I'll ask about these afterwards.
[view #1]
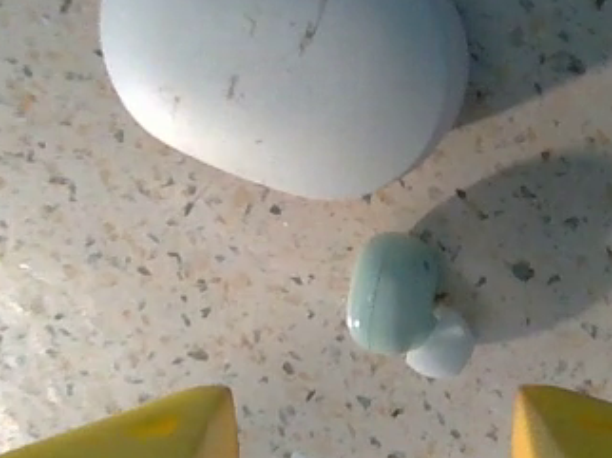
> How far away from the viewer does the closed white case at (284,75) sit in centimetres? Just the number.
10.7
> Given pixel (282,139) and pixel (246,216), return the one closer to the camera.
pixel (282,139)
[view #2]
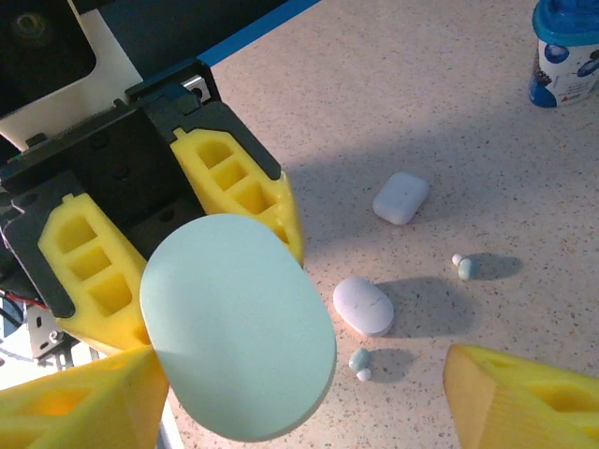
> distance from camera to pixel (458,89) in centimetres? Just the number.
46.4
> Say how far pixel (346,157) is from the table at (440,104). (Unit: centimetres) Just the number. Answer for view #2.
13.7
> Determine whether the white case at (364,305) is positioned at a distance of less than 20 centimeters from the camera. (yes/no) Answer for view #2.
no
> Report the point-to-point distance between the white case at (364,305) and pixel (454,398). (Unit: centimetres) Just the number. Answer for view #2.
23.8
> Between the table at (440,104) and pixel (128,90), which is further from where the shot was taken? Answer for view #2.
table at (440,104)
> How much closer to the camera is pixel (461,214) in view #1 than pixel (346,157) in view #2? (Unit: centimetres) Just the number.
32.1
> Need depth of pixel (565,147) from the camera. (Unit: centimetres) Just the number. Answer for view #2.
38.3
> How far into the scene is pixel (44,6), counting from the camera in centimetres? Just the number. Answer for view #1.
15.4
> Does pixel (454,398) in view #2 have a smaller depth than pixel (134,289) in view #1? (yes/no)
yes
